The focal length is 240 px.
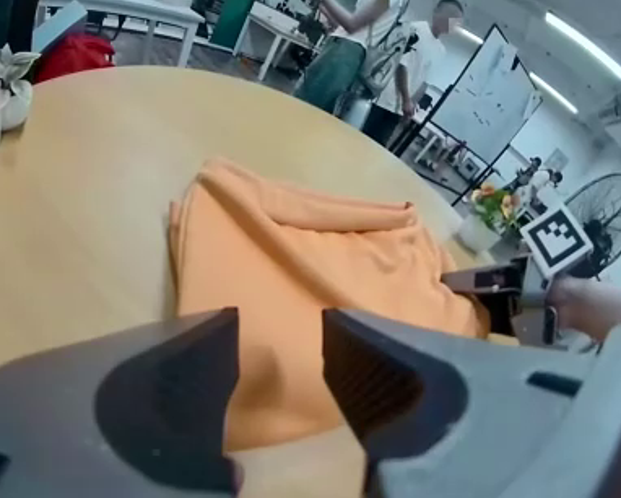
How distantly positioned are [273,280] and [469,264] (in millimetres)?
447

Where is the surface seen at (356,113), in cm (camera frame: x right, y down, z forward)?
(26.7, -71.8, 118.0)

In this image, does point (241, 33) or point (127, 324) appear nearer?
point (127, 324)

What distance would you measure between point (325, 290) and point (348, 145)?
17.40 inches

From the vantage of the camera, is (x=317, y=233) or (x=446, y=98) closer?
(x=317, y=233)

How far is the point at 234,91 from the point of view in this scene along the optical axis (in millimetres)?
443

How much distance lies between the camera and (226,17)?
2335 mm

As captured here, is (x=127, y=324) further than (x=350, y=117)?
No

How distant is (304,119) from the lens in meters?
0.53

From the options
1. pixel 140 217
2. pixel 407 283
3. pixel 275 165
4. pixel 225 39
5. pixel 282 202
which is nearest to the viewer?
pixel 140 217

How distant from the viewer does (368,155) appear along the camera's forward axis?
0.58m

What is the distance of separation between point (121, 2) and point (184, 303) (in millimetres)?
1377

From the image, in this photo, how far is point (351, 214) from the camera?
11.65 inches

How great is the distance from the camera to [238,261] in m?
0.20

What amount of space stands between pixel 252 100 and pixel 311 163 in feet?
0.74

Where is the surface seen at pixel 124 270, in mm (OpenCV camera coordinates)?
(-140, 23, 160)

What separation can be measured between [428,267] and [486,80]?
6.741ft

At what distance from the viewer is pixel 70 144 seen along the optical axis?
175mm

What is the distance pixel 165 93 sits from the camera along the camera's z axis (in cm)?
31.2

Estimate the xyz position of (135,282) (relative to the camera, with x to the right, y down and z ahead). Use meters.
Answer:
(-0.129, 0.031, 0.161)

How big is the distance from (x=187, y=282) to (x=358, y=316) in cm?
11.9

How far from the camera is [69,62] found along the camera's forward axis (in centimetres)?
29.7

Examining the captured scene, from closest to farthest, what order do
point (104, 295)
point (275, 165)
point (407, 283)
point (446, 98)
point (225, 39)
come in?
point (104, 295) < point (407, 283) < point (275, 165) < point (446, 98) < point (225, 39)
